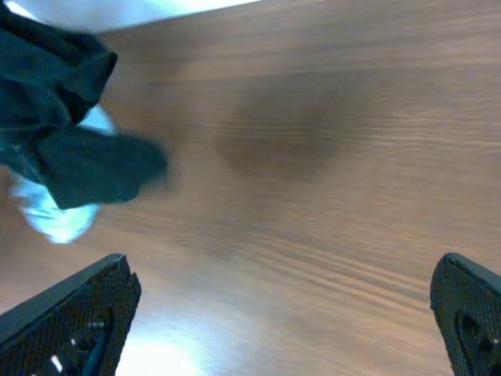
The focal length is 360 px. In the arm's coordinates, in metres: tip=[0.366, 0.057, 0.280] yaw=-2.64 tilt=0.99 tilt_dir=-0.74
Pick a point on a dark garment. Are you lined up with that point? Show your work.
Dark garment: at (23, 70)
Spot straight below the gripper: (424, 347)
Error right in the image ≈ -0.228 m
Error up in the image ≈ 0.187 m
Image right, in the arm's axes = (cos(yaw), sin(yaw)) = (cos(-2.64), sin(-2.64)) = (-0.877, -0.481)
Image up, in the arm's axes = (-sin(yaw), cos(yaw)) = (0.481, -0.877)
Move = error right × image right + error up × image up = -0.228 × (-0.877, -0.481) + 0.187 × (0.481, -0.877) = (0.290, -0.054) m
Goal = tip + move = (0.366, 0.057) + (0.290, -0.054) = (0.656, 0.003) m
Distance to move = √(0.290² + (-0.054)²) = 0.295 m
Lined up (within 0.02 m)? 0.295 ≥ 0.02, so no
